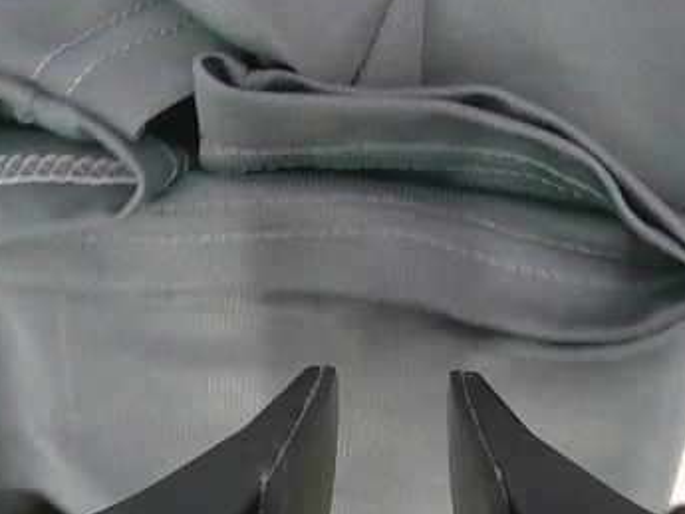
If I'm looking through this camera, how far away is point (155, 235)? Its depth is about 6.3 in.
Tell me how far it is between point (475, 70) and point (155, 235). Somewhere around 2.8 in.
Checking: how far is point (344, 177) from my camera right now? Roughly 6.0 in.
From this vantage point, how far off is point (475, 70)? 6.0 in from the camera.
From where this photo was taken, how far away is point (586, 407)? I'd say 6.4 in.
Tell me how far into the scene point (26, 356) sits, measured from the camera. Somewhere near 7.2 in.
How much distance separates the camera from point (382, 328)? Approximately 6.6 in.
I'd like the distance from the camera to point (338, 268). 6.1 in from the camera.
